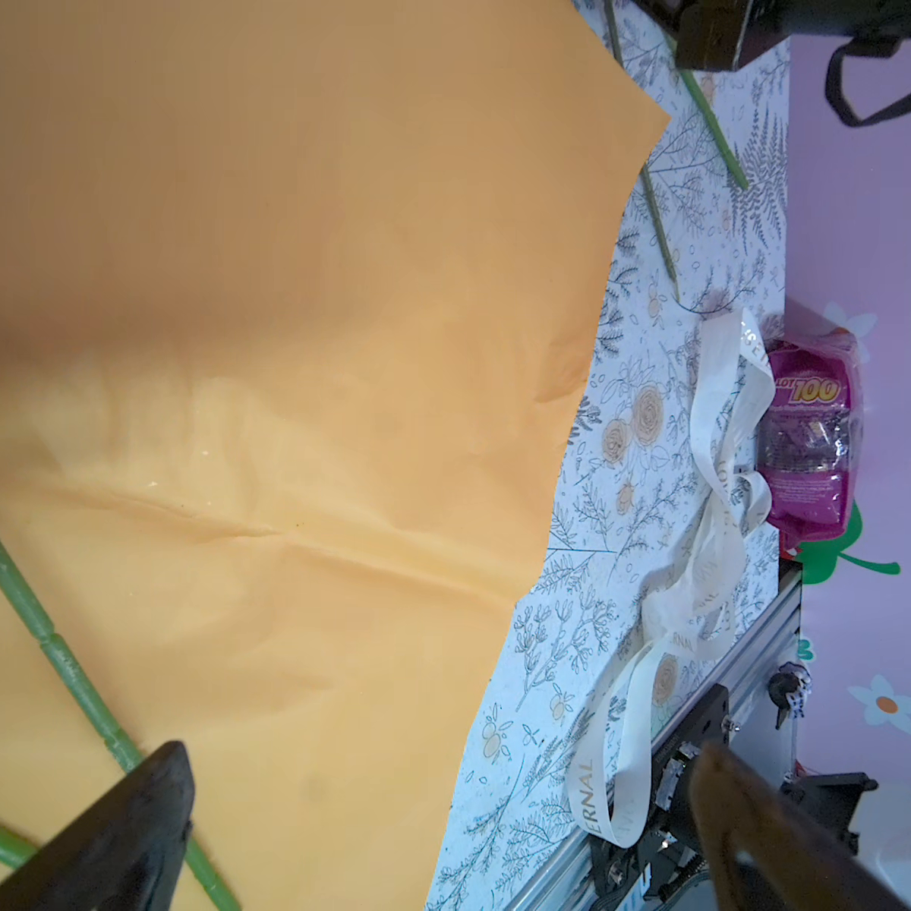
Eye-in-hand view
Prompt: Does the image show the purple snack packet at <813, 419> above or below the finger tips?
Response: above

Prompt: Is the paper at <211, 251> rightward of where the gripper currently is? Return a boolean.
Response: false

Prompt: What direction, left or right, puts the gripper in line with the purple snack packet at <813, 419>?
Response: right

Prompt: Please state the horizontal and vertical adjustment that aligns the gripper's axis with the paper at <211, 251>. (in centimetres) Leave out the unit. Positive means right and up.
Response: [-7.4, 7.5]

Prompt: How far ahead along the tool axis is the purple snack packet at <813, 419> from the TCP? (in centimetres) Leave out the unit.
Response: 32.5

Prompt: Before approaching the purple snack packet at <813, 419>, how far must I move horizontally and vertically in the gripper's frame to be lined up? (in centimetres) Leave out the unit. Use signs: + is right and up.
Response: [30.5, -6.0]

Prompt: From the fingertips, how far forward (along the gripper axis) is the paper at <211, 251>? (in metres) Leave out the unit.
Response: 0.116

